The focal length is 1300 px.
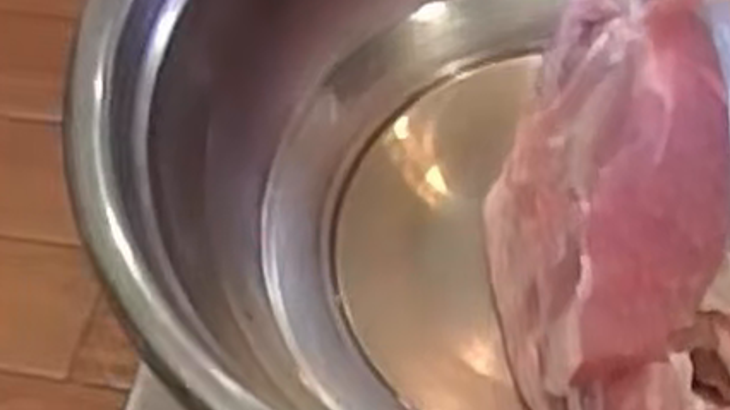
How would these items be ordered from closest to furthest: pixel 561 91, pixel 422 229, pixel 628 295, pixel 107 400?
pixel 628 295 → pixel 561 91 → pixel 422 229 → pixel 107 400

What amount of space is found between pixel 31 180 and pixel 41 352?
0.196m

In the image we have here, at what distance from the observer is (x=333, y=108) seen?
1.680 ft

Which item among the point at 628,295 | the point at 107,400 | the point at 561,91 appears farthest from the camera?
the point at 107,400

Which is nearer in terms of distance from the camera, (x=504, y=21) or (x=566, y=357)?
(x=566, y=357)

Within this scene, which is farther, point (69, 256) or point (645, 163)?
point (69, 256)

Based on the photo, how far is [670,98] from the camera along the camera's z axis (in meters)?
0.380

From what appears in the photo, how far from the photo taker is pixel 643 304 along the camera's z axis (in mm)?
357

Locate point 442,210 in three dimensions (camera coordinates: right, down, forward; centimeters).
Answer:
(2.9, 0.2, 48.2)

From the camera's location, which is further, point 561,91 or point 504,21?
point 504,21

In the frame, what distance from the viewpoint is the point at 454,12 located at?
0.504 meters

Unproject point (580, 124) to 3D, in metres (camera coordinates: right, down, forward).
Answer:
(0.070, -0.026, 0.418)

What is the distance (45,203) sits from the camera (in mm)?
1386

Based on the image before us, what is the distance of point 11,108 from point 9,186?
95 millimetres

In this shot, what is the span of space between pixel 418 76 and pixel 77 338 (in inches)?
34.42

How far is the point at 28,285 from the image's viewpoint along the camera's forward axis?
1.346 metres

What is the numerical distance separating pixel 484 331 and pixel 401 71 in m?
0.107

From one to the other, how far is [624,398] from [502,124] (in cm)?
16.6

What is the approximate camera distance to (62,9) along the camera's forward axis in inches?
58.08

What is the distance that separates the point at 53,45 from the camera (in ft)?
4.821

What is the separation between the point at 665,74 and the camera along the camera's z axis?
15.05 inches

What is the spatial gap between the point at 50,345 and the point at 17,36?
14.68 inches

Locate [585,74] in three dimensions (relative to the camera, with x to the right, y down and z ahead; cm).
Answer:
(7.2, -4.2, 41.7)
